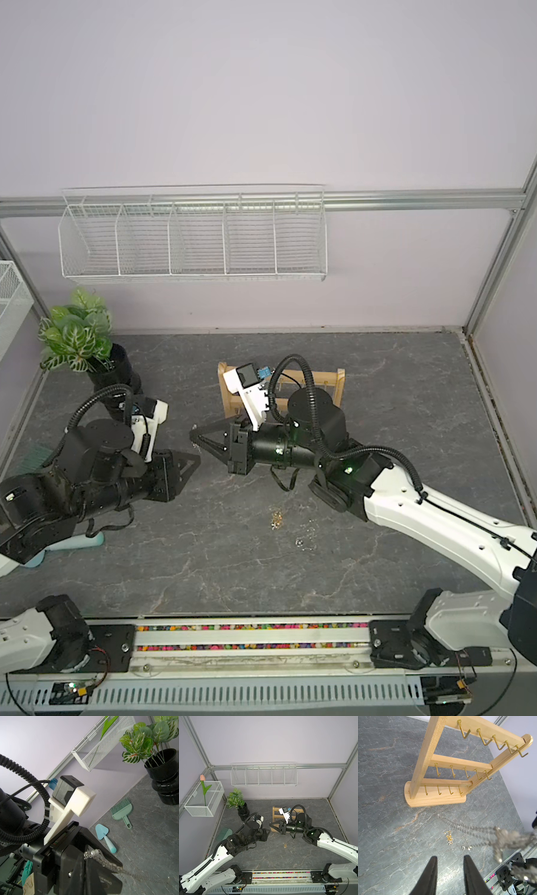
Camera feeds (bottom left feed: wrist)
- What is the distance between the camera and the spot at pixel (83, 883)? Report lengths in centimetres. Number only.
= 6.4
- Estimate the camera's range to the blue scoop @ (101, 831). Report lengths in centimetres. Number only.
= 55.5
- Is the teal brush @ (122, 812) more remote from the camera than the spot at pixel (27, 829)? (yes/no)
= Yes
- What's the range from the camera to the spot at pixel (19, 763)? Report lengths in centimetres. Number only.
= 47.7
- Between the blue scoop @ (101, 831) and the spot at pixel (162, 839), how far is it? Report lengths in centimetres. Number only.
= 26.7
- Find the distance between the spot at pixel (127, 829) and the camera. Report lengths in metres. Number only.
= 0.474
